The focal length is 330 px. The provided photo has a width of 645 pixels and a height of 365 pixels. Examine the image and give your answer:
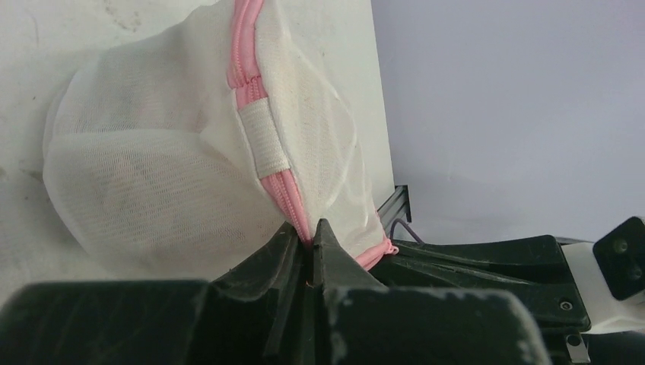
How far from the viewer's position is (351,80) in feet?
1.761

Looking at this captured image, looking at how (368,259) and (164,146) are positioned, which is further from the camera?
(368,259)

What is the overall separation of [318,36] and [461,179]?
432 millimetres

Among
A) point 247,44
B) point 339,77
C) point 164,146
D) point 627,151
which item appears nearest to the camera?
point 247,44

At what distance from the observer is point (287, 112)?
122 mm

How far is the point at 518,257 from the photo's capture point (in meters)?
0.216

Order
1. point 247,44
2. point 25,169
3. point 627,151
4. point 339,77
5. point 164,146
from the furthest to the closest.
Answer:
1. point 627,151
2. point 339,77
3. point 25,169
4. point 164,146
5. point 247,44

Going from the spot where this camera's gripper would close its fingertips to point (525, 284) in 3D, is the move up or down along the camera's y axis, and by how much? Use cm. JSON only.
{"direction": "down", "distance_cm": 4.5}

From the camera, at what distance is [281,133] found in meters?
0.115

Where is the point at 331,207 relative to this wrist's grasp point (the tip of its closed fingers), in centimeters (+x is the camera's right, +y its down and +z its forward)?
(1.0, -0.7, 0.7)

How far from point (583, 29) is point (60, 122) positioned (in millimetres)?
697

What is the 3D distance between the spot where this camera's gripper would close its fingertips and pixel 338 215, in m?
0.020

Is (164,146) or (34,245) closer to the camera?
(164,146)

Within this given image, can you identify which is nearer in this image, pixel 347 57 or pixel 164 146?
pixel 164 146

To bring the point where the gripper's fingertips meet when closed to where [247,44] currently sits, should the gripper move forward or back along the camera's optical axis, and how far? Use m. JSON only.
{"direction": "back", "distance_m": 0.033}

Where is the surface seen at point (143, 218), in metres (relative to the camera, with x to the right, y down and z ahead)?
(-0.080, 0.014, 0.148)

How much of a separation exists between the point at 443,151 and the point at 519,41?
0.236 metres

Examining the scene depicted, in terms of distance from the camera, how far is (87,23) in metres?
0.210

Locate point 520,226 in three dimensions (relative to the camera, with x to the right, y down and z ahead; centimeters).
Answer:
(41.0, 8.1, 66.9)

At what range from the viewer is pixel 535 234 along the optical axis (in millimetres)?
661

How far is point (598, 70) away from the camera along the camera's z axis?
531 mm

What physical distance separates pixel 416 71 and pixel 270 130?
0.626m

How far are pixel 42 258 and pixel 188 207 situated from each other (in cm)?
11.6

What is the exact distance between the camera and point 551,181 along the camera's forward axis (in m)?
0.615

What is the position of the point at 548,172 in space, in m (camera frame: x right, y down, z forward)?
(0.428, -0.026, 0.613)

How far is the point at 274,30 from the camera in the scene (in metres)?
0.122

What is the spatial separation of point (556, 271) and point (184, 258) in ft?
0.741
